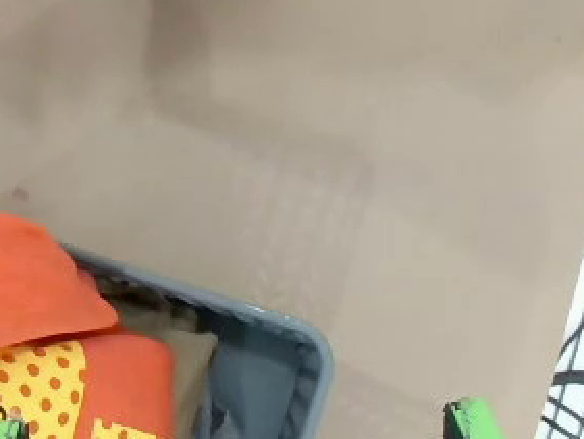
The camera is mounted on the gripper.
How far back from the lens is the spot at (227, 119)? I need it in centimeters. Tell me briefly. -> From the viewpoint of this photo, the spot at (227, 119) is 53 centimeters away.
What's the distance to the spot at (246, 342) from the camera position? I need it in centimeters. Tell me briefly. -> The range from the camera to the spot at (246, 342) is 51 centimeters.
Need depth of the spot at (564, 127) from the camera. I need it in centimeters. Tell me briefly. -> The camera is separated from the spot at (564, 127) by 53 centimeters.
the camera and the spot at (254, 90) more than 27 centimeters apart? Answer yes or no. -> yes
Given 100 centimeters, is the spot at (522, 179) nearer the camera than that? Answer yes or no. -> yes
